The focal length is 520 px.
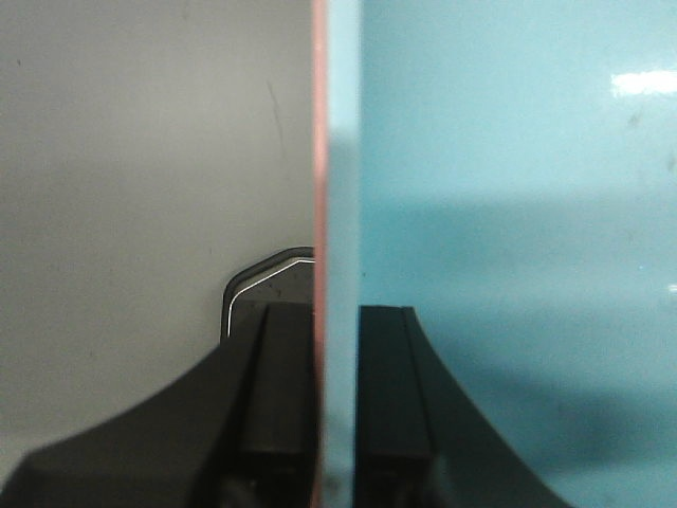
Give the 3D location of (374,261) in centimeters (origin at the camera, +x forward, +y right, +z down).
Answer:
(17.5, 1.5, 1.1)

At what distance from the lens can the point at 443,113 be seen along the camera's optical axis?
0.161m

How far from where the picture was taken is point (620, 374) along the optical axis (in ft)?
0.577

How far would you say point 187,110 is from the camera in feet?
3.279

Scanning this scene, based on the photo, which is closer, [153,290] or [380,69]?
[380,69]

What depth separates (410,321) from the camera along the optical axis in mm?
105

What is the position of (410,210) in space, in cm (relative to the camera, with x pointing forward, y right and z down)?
(16.9, 2.6, -0.7)

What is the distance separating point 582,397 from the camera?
17.6cm

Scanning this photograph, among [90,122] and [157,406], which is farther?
[90,122]

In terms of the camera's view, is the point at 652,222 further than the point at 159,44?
No

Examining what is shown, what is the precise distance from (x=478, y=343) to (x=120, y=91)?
0.969 metres

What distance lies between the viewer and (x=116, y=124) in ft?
3.236

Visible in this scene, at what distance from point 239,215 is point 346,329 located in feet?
3.153

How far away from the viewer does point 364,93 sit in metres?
0.171

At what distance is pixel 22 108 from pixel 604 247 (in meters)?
1.052

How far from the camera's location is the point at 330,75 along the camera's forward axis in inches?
3.21

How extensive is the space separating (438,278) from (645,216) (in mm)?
70

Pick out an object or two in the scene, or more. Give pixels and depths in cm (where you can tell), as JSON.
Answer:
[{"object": "salmon-pink open-topped plastic bin", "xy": [316, 158]}, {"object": "light sky-blue open-topped plastic bin", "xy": [507, 212], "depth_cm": 16.3}]
